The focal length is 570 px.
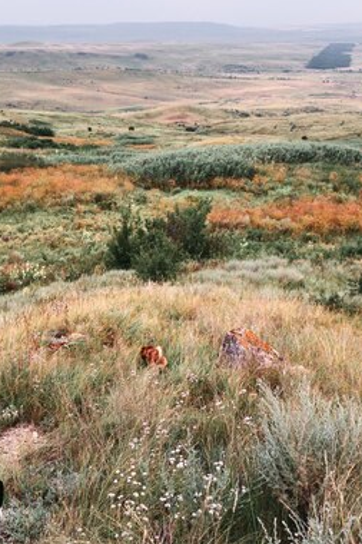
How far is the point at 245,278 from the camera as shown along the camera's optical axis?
1135 centimetres

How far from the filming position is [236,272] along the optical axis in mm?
11741

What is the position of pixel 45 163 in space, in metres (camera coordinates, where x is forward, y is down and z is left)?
(30.63, -5.67, 7.19)

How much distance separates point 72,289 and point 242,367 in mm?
5877

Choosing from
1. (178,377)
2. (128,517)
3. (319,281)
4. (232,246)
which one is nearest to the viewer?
(128,517)

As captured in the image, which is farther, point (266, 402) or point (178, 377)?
point (178, 377)

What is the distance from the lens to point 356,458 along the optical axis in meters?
3.07

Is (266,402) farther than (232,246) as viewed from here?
No

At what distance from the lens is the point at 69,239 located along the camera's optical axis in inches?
631

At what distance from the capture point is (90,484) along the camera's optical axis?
310cm

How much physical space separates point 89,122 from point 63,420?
8032 centimetres

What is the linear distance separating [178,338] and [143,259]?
5.72 m

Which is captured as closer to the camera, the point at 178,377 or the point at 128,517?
the point at 128,517

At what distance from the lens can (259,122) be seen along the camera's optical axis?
262 ft

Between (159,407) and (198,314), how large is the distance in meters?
3.41

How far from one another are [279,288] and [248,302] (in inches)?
96.5

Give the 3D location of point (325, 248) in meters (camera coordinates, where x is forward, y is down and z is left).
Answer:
(15.14, -0.61, -3.81)

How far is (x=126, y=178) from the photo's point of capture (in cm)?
2587

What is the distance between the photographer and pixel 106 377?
484cm

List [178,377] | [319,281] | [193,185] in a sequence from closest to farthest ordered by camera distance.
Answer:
[178,377] < [319,281] < [193,185]

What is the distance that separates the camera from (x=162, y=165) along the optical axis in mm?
27712

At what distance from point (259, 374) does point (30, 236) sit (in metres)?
12.8

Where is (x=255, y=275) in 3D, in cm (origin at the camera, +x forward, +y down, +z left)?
(1151, 8, -150)
